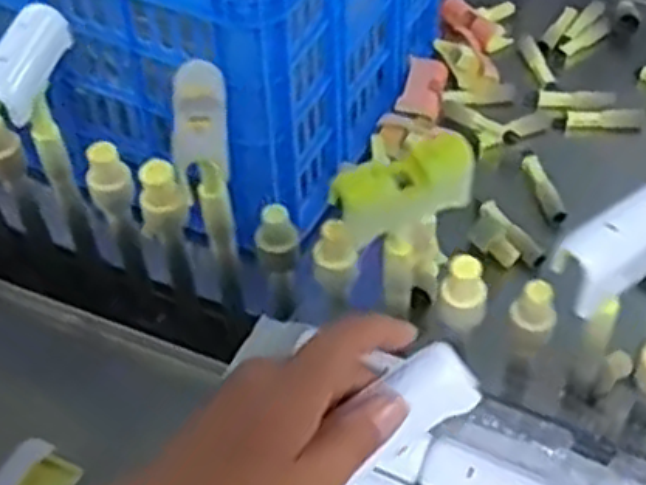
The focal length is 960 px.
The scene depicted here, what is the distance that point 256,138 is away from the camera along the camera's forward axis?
680mm

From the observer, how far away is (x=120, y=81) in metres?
0.74

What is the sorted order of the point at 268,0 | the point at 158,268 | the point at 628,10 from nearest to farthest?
1. the point at 268,0
2. the point at 158,268
3. the point at 628,10

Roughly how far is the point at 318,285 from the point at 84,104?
286mm

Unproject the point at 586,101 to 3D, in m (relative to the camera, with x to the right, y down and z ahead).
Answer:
(0.246, -0.132, 0.880)

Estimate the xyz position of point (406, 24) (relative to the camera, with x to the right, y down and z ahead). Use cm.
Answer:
(7.6, -19.8, 86.4)

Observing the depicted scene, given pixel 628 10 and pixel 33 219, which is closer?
pixel 33 219

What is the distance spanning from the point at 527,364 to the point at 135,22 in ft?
1.15

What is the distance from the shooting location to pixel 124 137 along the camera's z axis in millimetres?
790

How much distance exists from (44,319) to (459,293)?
35.8 centimetres

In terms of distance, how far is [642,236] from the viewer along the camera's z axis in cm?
45.1

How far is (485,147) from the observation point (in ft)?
2.79

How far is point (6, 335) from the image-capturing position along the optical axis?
29.16 inches

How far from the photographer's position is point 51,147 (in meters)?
0.60

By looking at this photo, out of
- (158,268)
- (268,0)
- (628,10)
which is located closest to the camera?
(268,0)

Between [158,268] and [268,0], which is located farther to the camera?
[158,268]

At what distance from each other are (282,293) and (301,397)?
21.5 cm

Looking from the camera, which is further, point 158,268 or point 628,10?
point 628,10

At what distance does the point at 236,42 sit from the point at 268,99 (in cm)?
4.6

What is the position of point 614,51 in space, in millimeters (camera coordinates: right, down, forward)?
(302, -198, 973)

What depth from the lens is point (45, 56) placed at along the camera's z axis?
0.56m

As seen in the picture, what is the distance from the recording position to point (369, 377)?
1.365ft

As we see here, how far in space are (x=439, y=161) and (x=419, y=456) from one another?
0.15m
